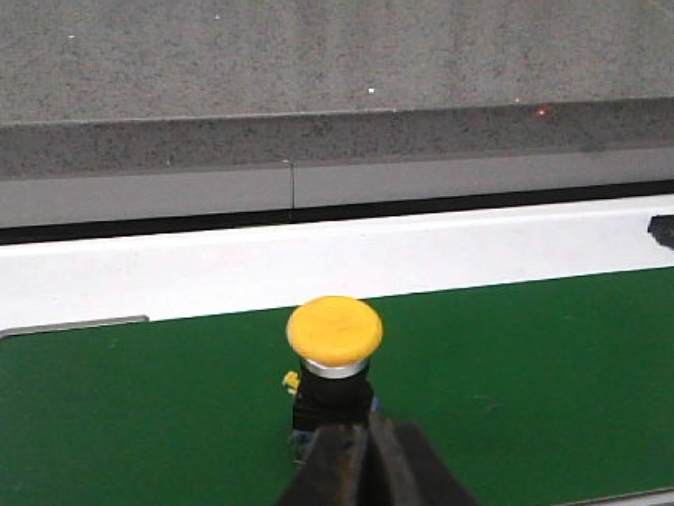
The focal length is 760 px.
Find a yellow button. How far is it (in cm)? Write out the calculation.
Pixel: (335, 332)
Edges: (287, 331), (382, 331)
Size in pixels = 382 − 287 = 95 px
Physical size ≈ 3.8 cm
Distance = focal length × physical size / size in pixels = 760 × 3.8 / 95 = 30.4 cm
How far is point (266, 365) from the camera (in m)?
0.39
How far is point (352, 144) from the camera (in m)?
0.56
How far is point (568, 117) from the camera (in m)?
0.58
